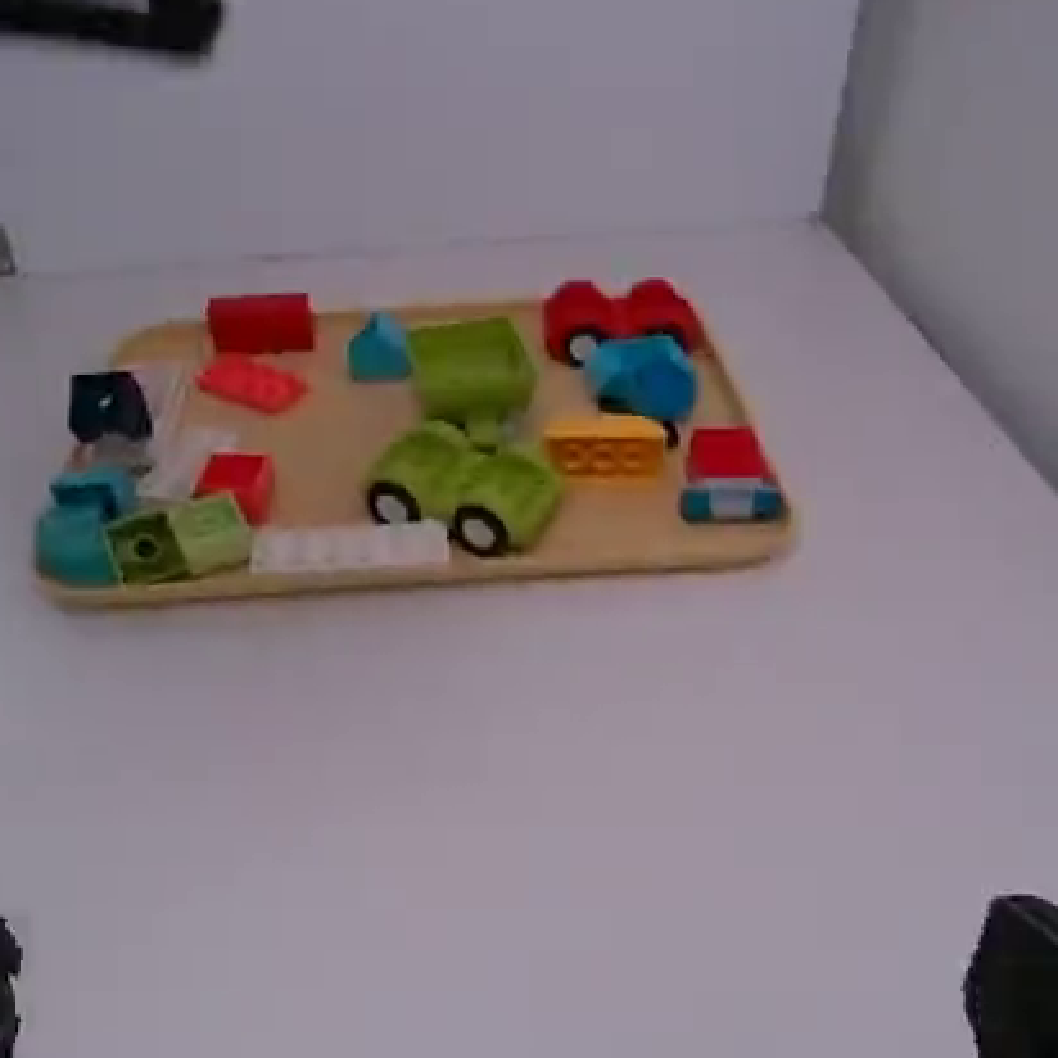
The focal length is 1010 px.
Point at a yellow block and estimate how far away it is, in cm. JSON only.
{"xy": [609, 442], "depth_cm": 52.6}
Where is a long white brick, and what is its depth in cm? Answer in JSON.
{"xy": [353, 545], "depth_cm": 49.0}
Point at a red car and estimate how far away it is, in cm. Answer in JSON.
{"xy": [622, 319], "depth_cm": 62.8}
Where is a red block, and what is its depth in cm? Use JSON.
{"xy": [725, 455], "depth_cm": 51.6}
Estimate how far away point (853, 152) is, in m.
0.761
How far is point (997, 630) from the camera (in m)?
0.459
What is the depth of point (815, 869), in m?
0.369
